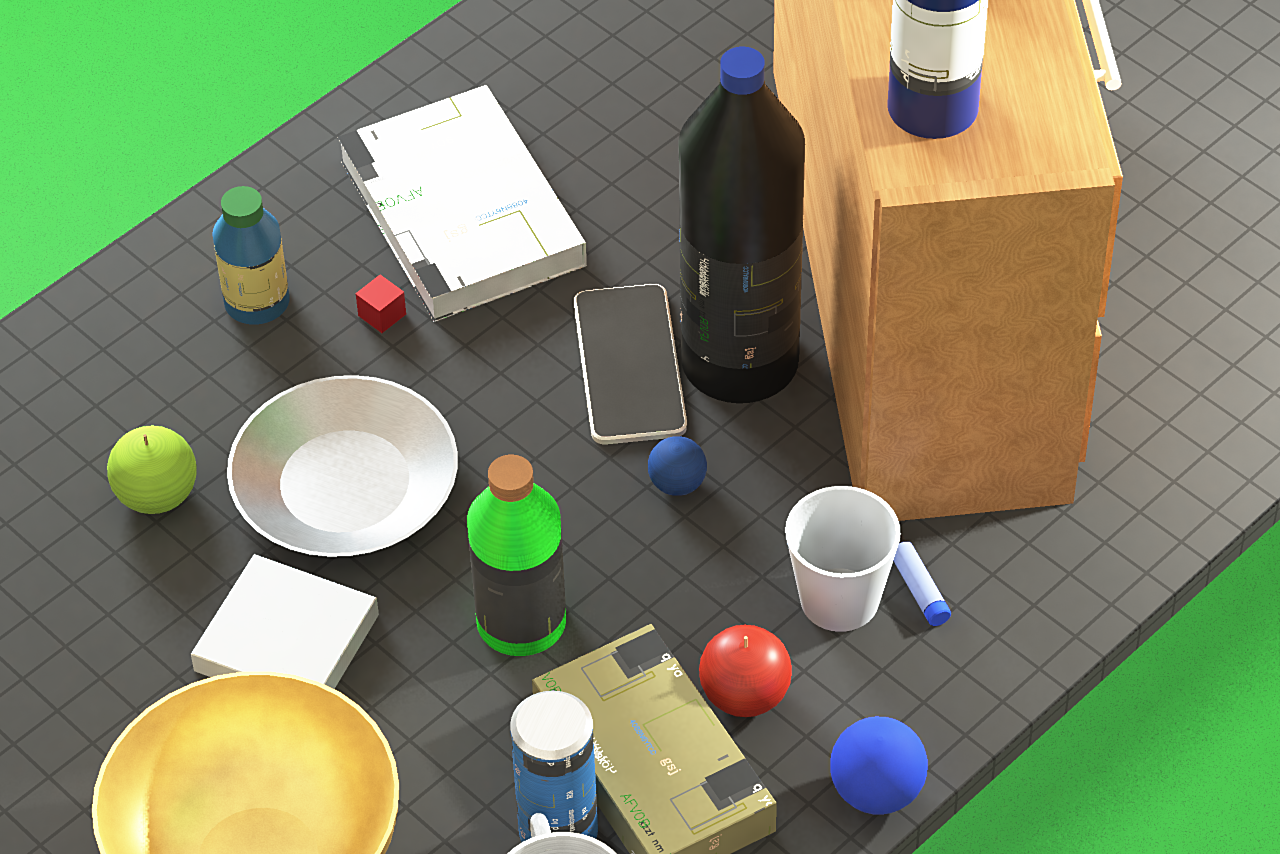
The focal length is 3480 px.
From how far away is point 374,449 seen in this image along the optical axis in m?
2.54

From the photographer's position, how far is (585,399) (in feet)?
8.45

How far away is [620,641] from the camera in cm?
239.2

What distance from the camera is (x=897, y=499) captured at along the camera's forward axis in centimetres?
247.9

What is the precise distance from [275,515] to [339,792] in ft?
0.82

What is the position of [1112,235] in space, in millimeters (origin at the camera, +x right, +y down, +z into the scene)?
(315, -127, 2318)

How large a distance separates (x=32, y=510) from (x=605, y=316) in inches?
17.64

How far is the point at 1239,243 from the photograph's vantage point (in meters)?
2.66

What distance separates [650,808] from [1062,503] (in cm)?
40.8

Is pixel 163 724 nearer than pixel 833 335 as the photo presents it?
Yes

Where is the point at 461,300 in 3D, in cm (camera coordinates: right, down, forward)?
(-13.5, -9.5, 262.4)

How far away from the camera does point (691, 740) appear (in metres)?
2.34

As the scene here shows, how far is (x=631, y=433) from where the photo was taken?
8.345ft

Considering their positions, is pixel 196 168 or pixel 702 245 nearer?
pixel 702 245

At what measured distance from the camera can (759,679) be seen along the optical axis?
2355 mm

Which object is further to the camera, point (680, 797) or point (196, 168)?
point (196, 168)

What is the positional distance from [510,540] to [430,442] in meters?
0.22
